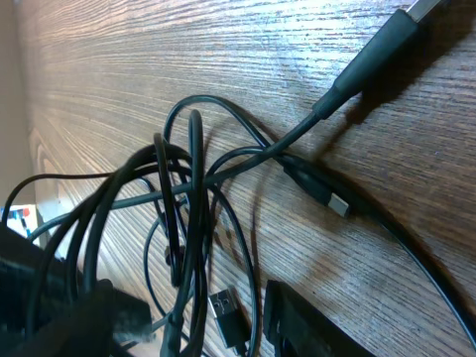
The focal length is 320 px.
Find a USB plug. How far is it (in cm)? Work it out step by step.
Pixel: (231, 321)
Edges: (218, 327), (245, 318)
Span in the image = sqrt((245 - 218)**2 + (327 - 318)**2) = 28 px
Real span ~ 1.5 cm
Distance = focal length * real span / span in the image = 320 * 1.5 / 28 = 17.1 cm
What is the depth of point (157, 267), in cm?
26.4
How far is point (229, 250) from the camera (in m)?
0.179
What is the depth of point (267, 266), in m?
0.156
